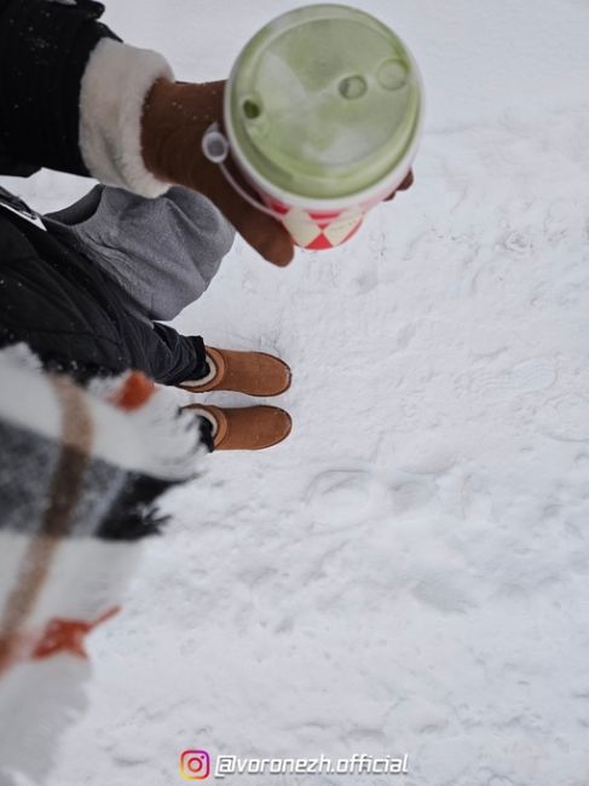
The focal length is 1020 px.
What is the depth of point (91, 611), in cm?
53.1
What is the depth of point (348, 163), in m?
0.57
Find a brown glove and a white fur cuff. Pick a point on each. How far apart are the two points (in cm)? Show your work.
Brown glove: pixel (195, 171), depth ≈ 61.0 cm
White fur cuff: pixel (119, 115), depth ≈ 60.7 cm
Gap across the image ≈ 5.6 cm
Depth gap = 61.0 - 60.7 = 0.3 cm
Straight-line distance = sqrt(gap across the image^2 + depth gap^2) = sqrt(5.6^2 + 0.3^2) = 5.6 cm
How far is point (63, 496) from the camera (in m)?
0.52
